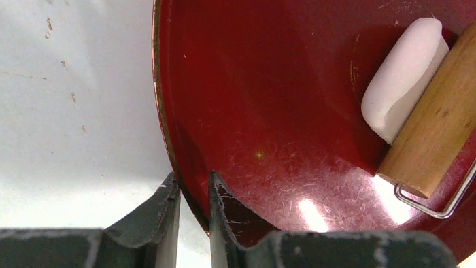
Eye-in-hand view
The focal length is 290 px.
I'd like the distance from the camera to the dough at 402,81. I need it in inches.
about 6.3 inches
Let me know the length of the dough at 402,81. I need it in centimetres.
about 6.7 centimetres
